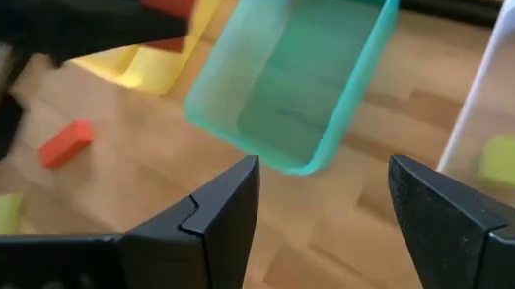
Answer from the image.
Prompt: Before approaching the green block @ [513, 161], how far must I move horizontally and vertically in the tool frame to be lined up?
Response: 5.2 in to the right / 1.9 in down

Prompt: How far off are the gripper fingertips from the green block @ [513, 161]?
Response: 6.6 in

